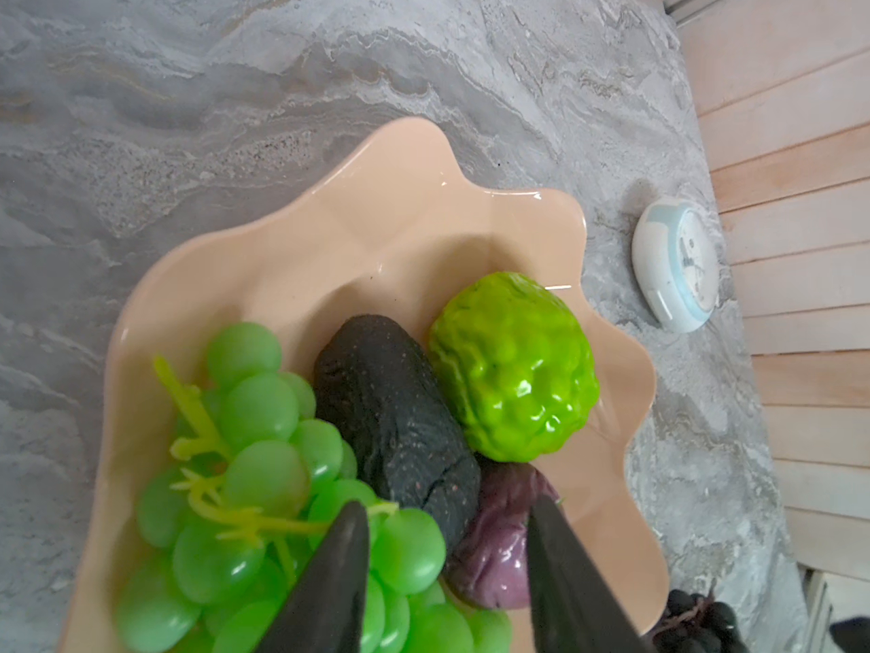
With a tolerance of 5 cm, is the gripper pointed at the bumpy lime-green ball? Yes
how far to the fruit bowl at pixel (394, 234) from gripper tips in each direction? 2.1 cm left, then 1.7 cm up, then 9.7 cm forward
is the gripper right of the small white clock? No
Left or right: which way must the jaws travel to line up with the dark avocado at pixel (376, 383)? Left
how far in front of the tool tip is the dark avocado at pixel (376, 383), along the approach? 5.9 cm
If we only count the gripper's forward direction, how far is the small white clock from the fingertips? 26.0 cm
